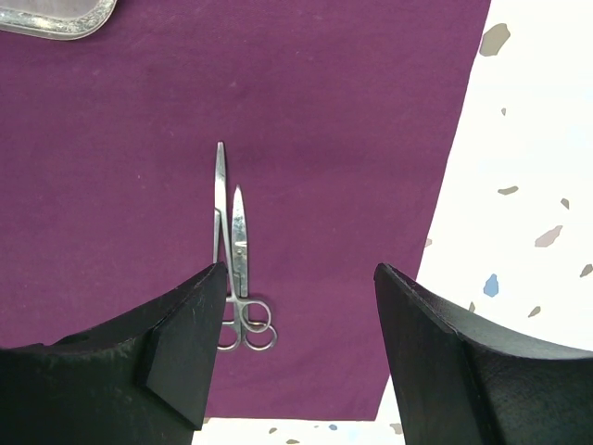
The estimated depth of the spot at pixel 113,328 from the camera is eighty-one millimetres.
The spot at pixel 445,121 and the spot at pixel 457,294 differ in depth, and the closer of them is the spot at pixel 445,121.
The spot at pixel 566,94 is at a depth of two hundred twenty-one millimetres.
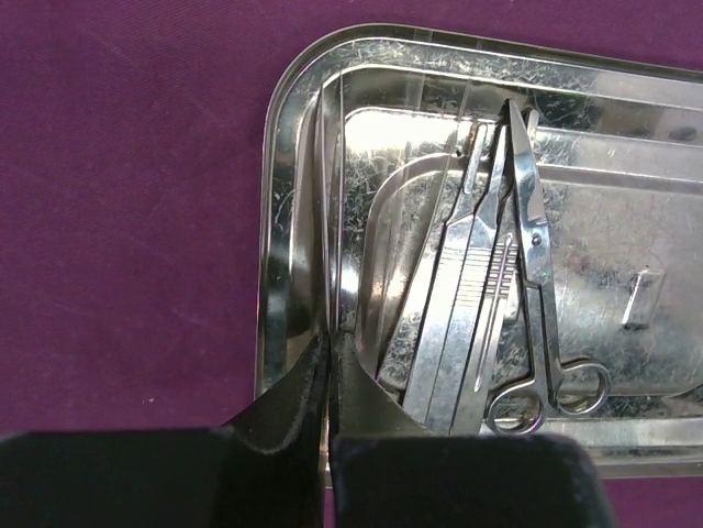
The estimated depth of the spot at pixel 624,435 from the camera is one hundred ninety-six millimetres.
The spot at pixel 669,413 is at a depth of one hundred ninety-seven millimetres.
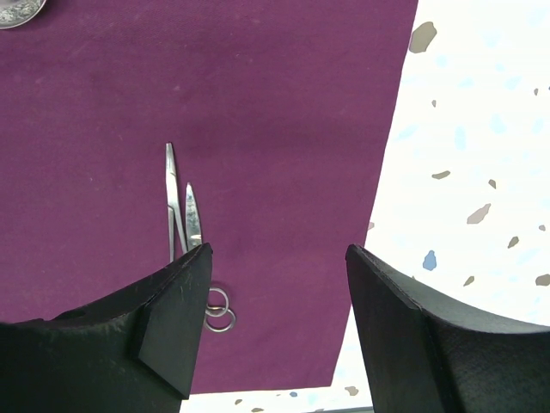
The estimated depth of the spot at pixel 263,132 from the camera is two hundred sixteen millimetres.
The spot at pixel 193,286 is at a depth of one hundred eighteen millimetres.
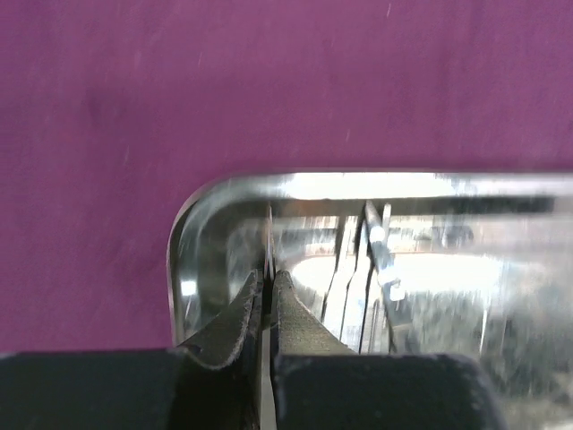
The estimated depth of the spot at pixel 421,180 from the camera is one hundred fifty-four millimetres.
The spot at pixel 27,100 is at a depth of one hundred thirty-three millimetres.
